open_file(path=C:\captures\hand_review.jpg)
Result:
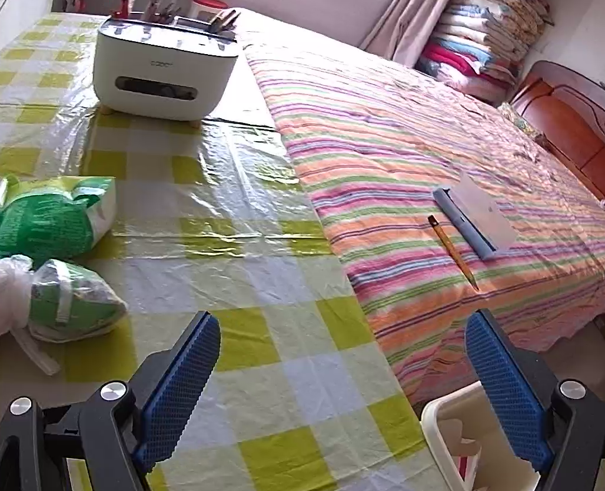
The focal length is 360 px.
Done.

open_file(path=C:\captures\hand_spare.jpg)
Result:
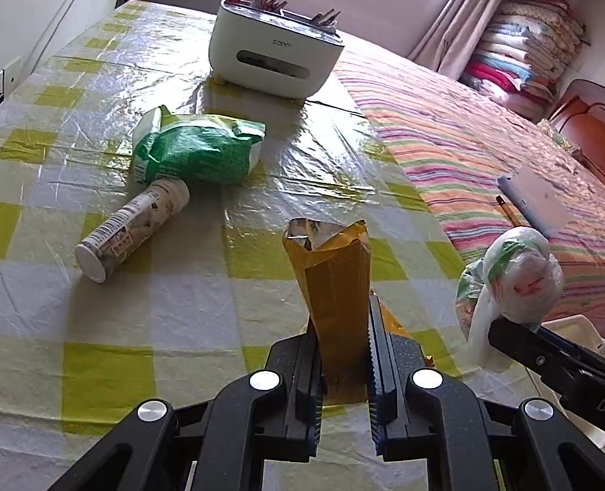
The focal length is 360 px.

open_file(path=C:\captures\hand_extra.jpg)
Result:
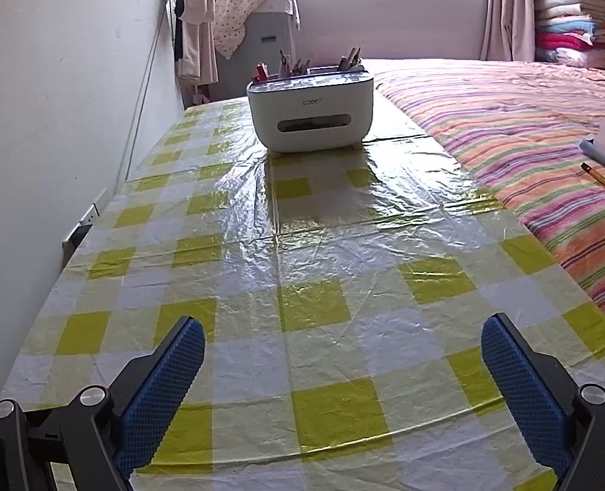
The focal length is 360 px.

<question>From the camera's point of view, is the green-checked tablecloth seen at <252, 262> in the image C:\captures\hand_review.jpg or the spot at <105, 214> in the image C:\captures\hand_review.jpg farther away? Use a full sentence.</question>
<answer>Between the green-checked tablecloth seen at <252, 262> in the image C:\captures\hand_review.jpg and the spot at <105, 214> in the image C:\captures\hand_review.jpg, the one that lies farther from the camera is the green-checked tablecloth seen at <252, 262> in the image C:\captures\hand_review.jpg.</answer>
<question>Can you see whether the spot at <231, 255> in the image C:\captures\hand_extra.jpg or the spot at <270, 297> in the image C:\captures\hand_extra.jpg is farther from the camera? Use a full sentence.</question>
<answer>Of the spot at <231, 255> in the image C:\captures\hand_extra.jpg and the spot at <270, 297> in the image C:\captures\hand_extra.jpg, the more remote from the camera is the spot at <231, 255> in the image C:\captures\hand_extra.jpg.</answer>
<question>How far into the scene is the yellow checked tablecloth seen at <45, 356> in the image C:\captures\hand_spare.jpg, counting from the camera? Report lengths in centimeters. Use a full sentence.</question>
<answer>The yellow checked tablecloth seen at <45, 356> in the image C:\captures\hand_spare.jpg is at a depth of 16.4 cm.</answer>
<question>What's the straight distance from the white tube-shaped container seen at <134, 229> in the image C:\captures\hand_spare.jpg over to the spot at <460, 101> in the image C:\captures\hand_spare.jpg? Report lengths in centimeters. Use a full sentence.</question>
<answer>The distance from the white tube-shaped container seen at <134, 229> in the image C:\captures\hand_spare.jpg to the spot at <460, 101> in the image C:\captures\hand_spare.jpg is 130.8 cm.</answer>
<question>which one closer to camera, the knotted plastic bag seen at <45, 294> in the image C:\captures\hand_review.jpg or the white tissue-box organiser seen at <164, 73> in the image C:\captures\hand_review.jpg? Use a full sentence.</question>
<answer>Depth-wise, of the knotted plastic bag seen at <45, 294> in the image C:\captures\hand_review.jpg and the white tissue-box organiser seen at <164, 73> in the image C:\captures\hand_review.jpg, the nearer is the knotted plastic bag.</answer>
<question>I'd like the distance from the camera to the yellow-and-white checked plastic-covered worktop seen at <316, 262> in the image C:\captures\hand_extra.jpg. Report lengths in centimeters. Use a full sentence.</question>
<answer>The yellow-and-white checked plastic-covered worktop seen at <316, 262> in the image C:\captures\hand_extra.jpg is at a depth of 35.4 cm.</answer>
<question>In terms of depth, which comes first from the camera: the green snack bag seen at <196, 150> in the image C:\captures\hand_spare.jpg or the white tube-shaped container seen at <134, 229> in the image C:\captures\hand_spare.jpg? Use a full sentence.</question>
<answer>Between the green snack bag seen at <196, 150> in the image C:\captures\hand_spare.jpg and the white tube-shaped container seen at <134, 229> in the image C:\captures\hand_spare.jpg, the one more in the foreground is the white tube-shaped container.</answer>
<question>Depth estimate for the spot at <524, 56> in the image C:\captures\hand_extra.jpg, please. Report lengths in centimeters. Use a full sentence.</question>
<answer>The depth of the spot at <524, 56> in the image C:\captures\hand_extra.jpg is 211.7 cm.</answer>
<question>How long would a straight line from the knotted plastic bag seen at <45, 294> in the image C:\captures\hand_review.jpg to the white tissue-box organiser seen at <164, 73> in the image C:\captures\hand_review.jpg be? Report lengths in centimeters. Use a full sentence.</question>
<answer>Going straight from the knotted plastic bag seen at <45, 294> in the image C:\captures\hand_review.jpg to the white tissue-box organiser seen at <164, 73> in the image C:\captures\hand_review.jpg covers 31.6 cm.</answer>
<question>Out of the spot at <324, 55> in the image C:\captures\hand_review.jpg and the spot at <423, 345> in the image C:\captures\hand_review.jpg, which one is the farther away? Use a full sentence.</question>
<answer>Depth comparison of the spot at <324, 55> in the image C:\captures\hand_review.jpg and the spot at <423, 345> in the image C:\captures\hand_review.jpg: the farther is the spot at <324, 55> in the image C:\captures\hand_review.jpg.</answer>
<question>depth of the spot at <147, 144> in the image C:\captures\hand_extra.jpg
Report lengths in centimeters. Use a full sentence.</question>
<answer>The camera is separated from the spot at <147, 144> in the image C:\captures\hand_extra.jpg by 117.2 cm.</answer>
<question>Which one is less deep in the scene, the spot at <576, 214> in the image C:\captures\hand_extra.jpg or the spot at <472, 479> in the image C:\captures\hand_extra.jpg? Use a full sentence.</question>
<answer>Between the spot at <576, 214> in the image C:\captures\hand_extra.jpg and the spot at <472, 479> in the image C:\captures\hand_extra.jpg, the one more in the foreground is the spot at <472, 479> in the image C:\captures\hand_extra.jpg.</answer>
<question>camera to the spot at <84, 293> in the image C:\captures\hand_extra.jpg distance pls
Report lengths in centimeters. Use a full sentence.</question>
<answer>In camera coordinates, the spot at <84, 293> in the image C:\captures\hand_extra.jpg has a depth of 35.0 cm.</answer>
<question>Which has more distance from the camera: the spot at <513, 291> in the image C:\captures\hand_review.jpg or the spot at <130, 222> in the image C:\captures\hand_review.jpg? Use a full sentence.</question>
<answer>Checking the spot at <130, 222> in the image C:\captures\hand_review.jpg against the spot at <513, 291> in the image C:\captures\hand_review.jpg, the farther from the camera turns out to be the spot at <513, 291> in the image C:\captures\hand_review.jpg.</answer>
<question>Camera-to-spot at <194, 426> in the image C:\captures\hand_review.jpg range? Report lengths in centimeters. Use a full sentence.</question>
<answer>The spot at <194, 426> in the image C:\captures\hand_review.jpg appears at a camera distance of 22.1 cm.</answer>
